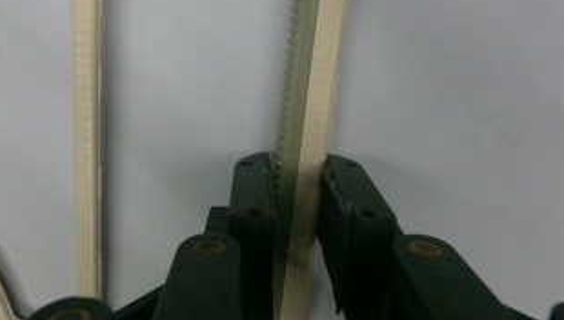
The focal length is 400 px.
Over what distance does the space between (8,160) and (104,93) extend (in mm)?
37

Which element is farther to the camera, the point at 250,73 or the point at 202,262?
the point at 250,73

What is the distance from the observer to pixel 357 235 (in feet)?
0.24

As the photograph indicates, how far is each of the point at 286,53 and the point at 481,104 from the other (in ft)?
0.17

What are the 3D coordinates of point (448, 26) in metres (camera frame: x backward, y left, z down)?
(-0.102, -0.042, -0.034)

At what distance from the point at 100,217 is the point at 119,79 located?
0.04m

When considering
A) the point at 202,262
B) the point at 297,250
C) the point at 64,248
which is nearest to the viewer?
the point at 202,262

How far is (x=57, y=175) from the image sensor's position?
11.3cm

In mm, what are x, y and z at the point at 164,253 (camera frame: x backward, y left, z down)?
(-117, 35, 28)

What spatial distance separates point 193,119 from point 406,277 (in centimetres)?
7.0

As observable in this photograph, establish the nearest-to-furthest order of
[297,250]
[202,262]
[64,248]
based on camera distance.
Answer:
1. [202,262]
2. [297,250]
3. [64,248]

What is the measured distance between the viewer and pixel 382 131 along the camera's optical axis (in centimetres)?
10.9

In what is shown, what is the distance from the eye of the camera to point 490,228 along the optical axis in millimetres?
114

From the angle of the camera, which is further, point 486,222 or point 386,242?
point 486,222

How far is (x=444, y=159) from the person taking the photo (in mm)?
109

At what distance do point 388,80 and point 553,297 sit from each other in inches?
3.20

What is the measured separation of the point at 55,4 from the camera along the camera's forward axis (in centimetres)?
10.1

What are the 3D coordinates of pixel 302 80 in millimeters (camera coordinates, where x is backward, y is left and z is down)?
(-88, -5, -18)

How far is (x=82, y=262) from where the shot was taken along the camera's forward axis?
0.11m

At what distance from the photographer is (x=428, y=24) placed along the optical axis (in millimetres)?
102

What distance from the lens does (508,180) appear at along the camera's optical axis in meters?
0.11

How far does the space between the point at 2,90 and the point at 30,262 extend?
49 mm
